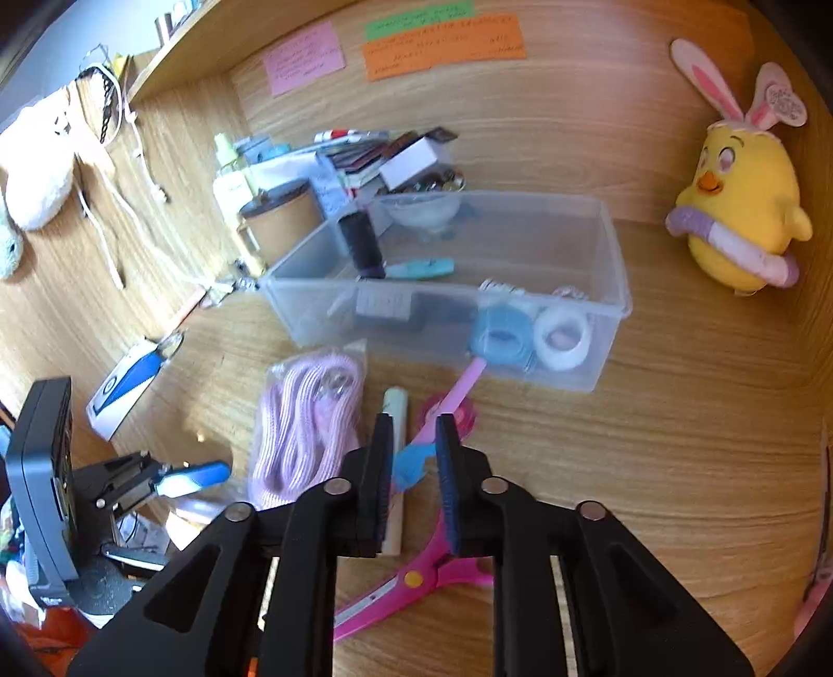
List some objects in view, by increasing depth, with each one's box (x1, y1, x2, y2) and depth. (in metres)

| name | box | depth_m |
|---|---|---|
| pink scissors | [334, 513, 494, 642] | 0.130 |
| white tape roll | [534, 307, 592, 371] | 0.164 |
| blue tape roll | [470, 305, 534, 369] | 0.183 |
| purple rope bundle | [249, 352, 363, 510] | 0.199 |
| white glue stick | [381, 387, 408, 556] | 0.205 |
| black cylindrical bottle | [339, 211, 385, 279] | 0.234 |
| clear plastic bin | [261, 191, 632, 392] | 0.271 |

